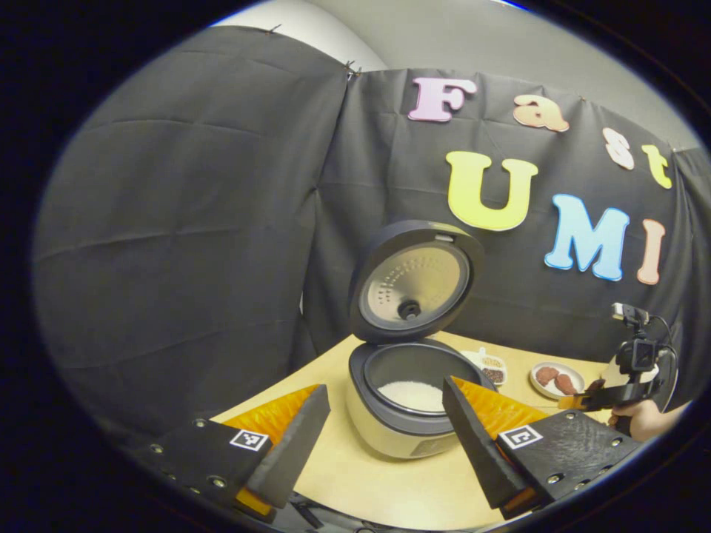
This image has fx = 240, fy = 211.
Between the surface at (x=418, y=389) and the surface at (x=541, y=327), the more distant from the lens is the surface at (x=541, y=327).
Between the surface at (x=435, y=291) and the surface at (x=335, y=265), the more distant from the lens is the surface at (x=335, y=265).
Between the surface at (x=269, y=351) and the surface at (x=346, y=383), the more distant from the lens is the surface at (x=269, y=351).
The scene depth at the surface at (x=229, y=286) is 0.764 meters.
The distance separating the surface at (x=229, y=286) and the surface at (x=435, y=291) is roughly 0.694 meters.
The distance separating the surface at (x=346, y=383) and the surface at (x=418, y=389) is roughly 0.183 meters.
